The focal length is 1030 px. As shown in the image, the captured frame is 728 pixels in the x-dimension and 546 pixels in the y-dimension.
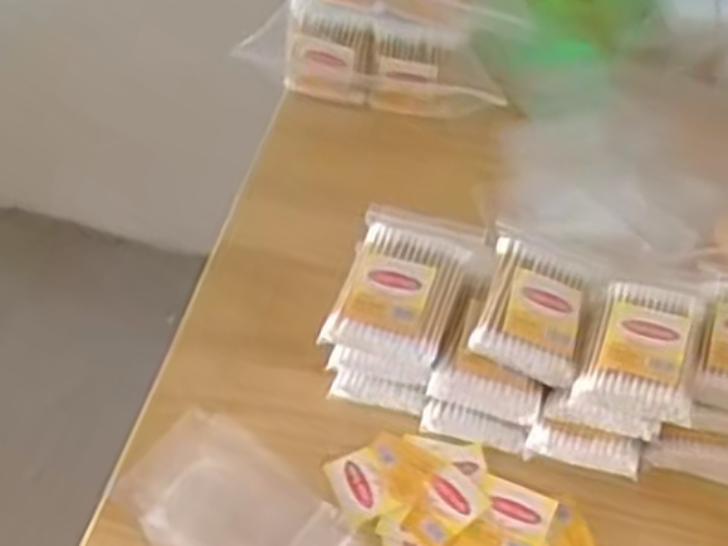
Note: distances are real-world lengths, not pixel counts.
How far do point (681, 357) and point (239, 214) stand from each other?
0.287m

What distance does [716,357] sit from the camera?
519 millimetres

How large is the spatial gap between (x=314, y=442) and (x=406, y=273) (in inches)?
4.38

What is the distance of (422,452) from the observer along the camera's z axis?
21.75 inches

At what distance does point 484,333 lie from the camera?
51.4 centimetres

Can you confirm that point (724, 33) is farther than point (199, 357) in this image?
Yes

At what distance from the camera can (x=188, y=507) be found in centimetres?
52.0

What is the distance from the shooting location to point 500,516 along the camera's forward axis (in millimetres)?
527

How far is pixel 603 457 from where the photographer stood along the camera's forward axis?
1.697 ft

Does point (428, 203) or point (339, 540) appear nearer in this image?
point (339, 540)

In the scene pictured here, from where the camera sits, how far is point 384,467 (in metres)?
0.547

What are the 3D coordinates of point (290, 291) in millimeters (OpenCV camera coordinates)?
(-46, 12, 638)

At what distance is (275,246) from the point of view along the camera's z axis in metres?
0.644

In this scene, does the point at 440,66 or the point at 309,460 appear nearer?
the point at 309,460

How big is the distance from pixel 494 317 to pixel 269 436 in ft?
0.472

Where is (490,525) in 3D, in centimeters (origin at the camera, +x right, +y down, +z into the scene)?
(6.5, 13.0, 52.5)

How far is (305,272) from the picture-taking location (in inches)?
25.44

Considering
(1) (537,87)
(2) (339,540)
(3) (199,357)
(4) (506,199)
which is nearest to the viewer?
(2) (339,540)

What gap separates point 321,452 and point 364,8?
28.2 cm

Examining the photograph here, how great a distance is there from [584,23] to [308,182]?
0.859ft

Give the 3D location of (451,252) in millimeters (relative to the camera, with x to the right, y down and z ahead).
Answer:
(47, -11, 548)

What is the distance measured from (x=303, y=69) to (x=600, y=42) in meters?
0.227

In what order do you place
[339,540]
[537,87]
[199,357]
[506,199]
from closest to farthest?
[339,540] < [199,357] < [506,199] < [537,87]
